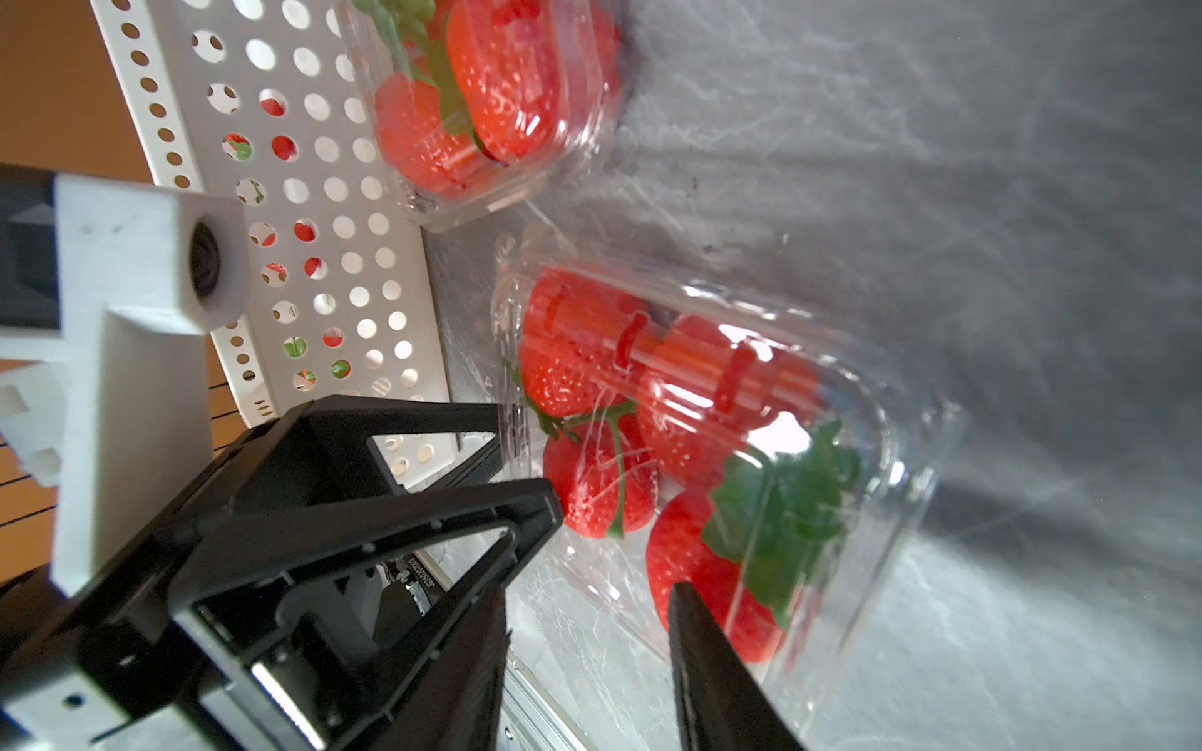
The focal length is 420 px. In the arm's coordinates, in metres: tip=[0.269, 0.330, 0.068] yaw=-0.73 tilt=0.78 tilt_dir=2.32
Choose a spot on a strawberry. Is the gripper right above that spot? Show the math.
Strawberry: at (603, 473)
Going straight down, the gripper lands at: (654, 547)
Error right in the picture ~ -0.021 m
Error up in the picture ~ 0.010 m
Picture right, in the arm's axes = (cos(yaw), sin(yaw)) = (cos(-0.73), sin(-0.73)) = (0.745, -0.667)
Picture up, in the arm's axes = (-sin(yaw), cos(yaw)) = (0.667, 0.745)
Move = error right * picture right + error up * picture up = -0.021 * (0.745, -0.667) + 0.010 * (0.667, 0.745) = (-0.009, 0.021) m
Goal = tip + move = (0.269, 0.330) + (-0.009, 0.021) = (0.260, 0.351) m
Distance to move = sqrt((-0.009)**2 + 0.021**2) = 0.023 m
Lined up (within 0.02 m)? 0.023 >= 0.02, so no
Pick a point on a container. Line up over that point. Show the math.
Container: at (507, 79)
Going straight down, the gripper lands at: (654, 547)
Error right in the picture ~ -0.043 m
Error up in the picture ~ 0.102 m
Picture right, in the arm's axes = (cos(yaw), sin(yaw)) = (cos(-0.73), sin(-0.73)) = (0.745, -0.667)
Picture up, in the arm's axes = (-sin(yaw), cos(yaw)) = (0.667, 0.745)
Move = error right * picture right + error up * picture up = -0.043 * (0.745, -0.667) + 0.102 * (0.667, 0.745) = (0.036, 0.105) m
Goal = tip + move = (0.269, 0.330) + (0.036, 0.105) = (0.305, 0.435) m
Distance to move = sqrt(0.036**2 + 0.105**2) = 0.111 m
Already lined up (within 0.02 m)? 0.111 >= 0.02, so no
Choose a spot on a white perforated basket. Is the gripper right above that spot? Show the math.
White perforated basket: at (206, 58)
Going straight down, the gripper lands at: (654, 547)
Error right in the picture ~ -0.172 m
Error up in the picture ~ 0.119 m
Picture right, in the arm's axes = (cos(yaw), sin(yaw)) = (cos(-0.73), sin(-0.73)) = (0.745, -0.667)
Picture up, in the arm's axes = (-sin(yaw), cos(yaw)) = (0.667, 0.745)
Move = error right * picture right + error up * picture up = -0.172 * (0.745, -0.667) + 0.119 * (0.667, 0.745) = (-0.049, 0.203) m
Goal = tip + move = (0.269, 0.330) + (-0.049, 0.203) = (0.220, 0.533) m
Distance to move = sqrt((-0.049)**2 + 0.203**2) = 0.209 m
Lined up (within 0.02 m)? 0.209 >= 0.02, so no
